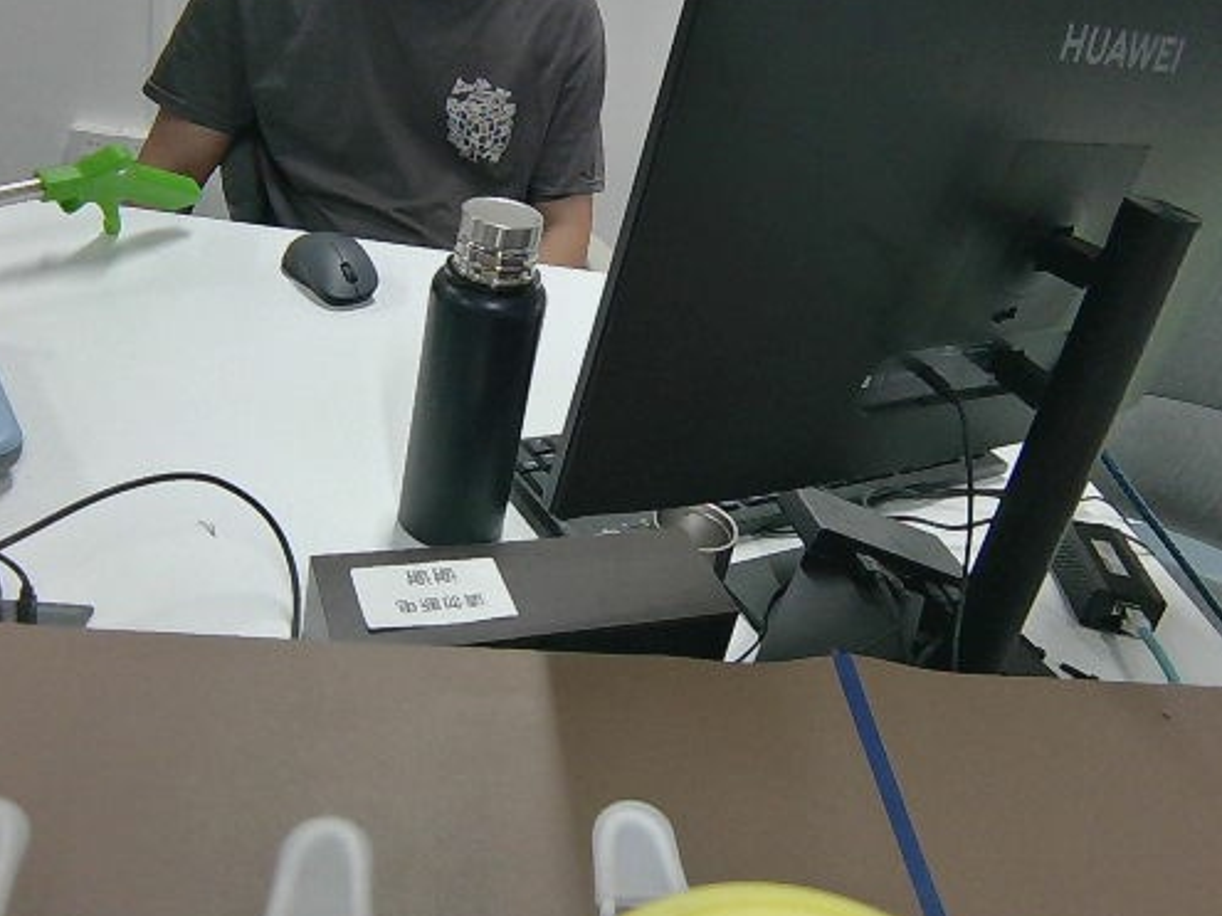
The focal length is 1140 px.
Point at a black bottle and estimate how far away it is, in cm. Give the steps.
Location: (487, 299)
Edge pixels: (420, 363), (529, 383)
Size in the image = sqrt((529 - 420)^2 + (383 - 363)^2) = 111 px
Real size ≈ 6.7 cm
Depth = focal length * real size / size in the image = 1140 * 6.7 / 111 = 68.8 cm
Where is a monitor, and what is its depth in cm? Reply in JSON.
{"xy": [922, 92], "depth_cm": 52.1}
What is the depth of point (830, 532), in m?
0.738
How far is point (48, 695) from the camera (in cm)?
44.8
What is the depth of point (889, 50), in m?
0.498
